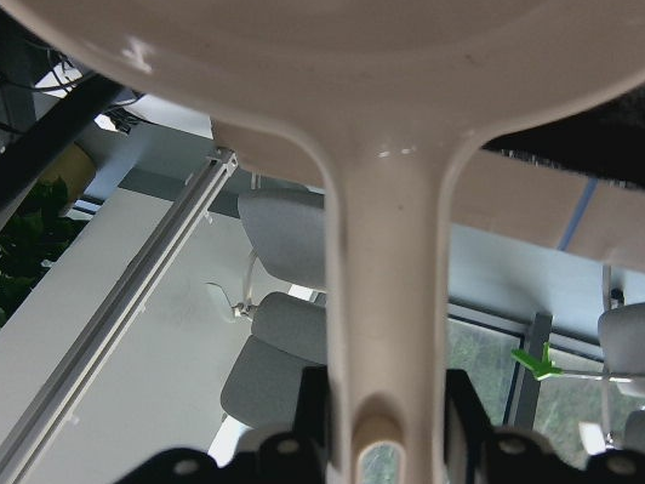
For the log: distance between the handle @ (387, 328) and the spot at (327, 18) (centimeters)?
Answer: 8.7
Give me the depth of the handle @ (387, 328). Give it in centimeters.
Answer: 13.1
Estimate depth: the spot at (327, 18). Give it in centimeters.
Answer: 15.6
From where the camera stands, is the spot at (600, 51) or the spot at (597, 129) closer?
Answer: spot at (600, 51)
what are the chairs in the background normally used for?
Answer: they're for sitting on.
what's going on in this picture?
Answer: a glossy beige object with a wide flared top and a narrow stem is right up close to the camera between dark gripper parts, with a tilted view of an office-like room behind it.
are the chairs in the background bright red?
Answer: no, the chairs are grey.
